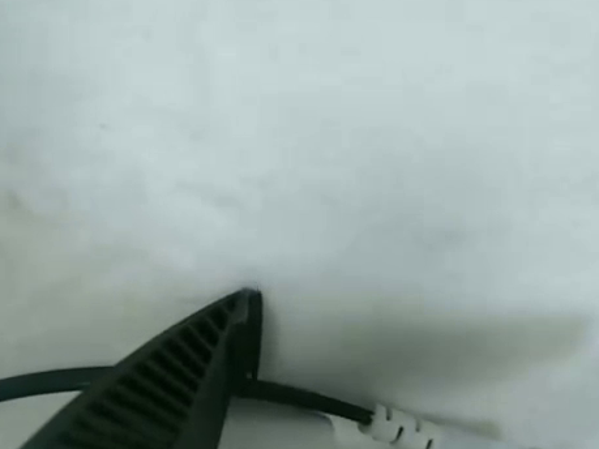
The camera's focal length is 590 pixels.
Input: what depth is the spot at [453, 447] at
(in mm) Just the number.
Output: 143
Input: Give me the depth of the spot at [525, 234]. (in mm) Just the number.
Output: 123
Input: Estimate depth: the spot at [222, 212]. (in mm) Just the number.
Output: 120
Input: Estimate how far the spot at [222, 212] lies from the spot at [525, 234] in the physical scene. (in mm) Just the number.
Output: 63
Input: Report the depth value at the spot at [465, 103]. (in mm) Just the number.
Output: 112
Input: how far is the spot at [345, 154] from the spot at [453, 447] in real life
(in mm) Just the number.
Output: 78
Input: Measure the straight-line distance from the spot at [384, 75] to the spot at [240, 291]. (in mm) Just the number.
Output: 54
